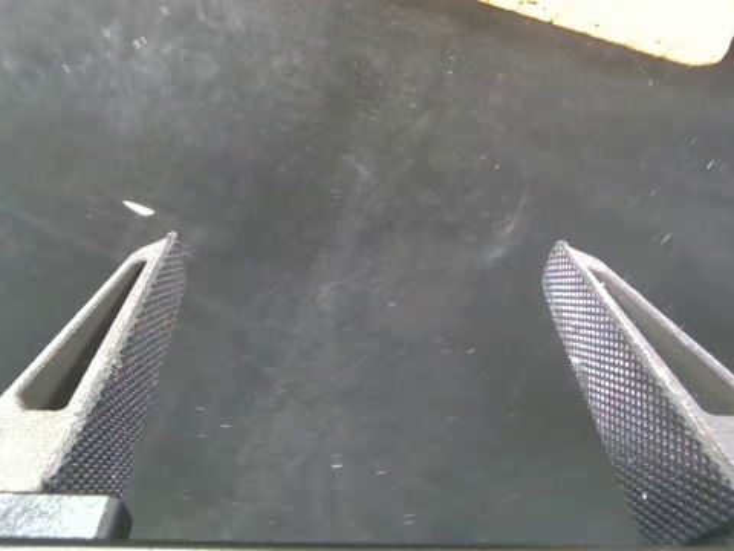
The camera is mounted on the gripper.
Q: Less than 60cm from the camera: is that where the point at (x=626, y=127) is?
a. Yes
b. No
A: a
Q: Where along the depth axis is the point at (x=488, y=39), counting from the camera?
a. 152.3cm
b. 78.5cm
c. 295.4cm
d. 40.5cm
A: d
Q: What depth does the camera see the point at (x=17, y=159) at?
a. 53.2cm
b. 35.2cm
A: b
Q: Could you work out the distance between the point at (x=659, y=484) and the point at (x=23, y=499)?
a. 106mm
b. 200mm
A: a
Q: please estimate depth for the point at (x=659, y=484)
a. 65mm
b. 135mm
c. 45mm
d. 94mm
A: d
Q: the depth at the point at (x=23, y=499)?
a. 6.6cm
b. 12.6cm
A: a
